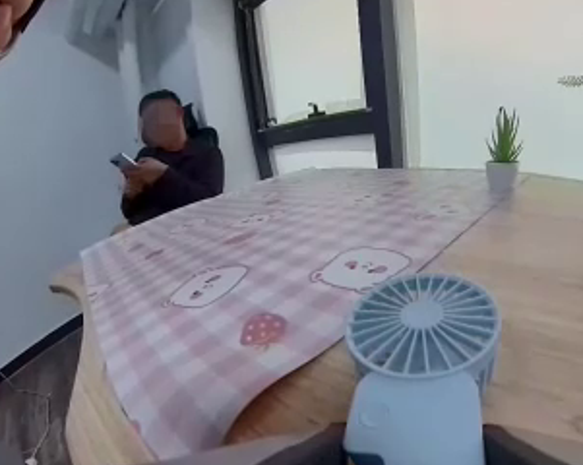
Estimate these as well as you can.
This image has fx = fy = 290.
### Depth reading at the blue fan at 423,332? Measure in cm. Roughly is fine. Digits only.
10

### Depth reading at the spot at 421,177? Measure in cm. Roughly is fine. Digits only.
61

### Depth reading at the spot at 287,132? Measure in cm. Roughly is fine. Digits only.
168

### Depth reading at the spot at 328,229? Measure in cm. Roughly is fine. Digits only.
38

### Depth reading at the spot at 521,128? Measure in cm. Roughly is fine. Digits only.
77

### Depth reading at the spot at 494,293? Measure in cm. Roughly is fine. Digits only.
17

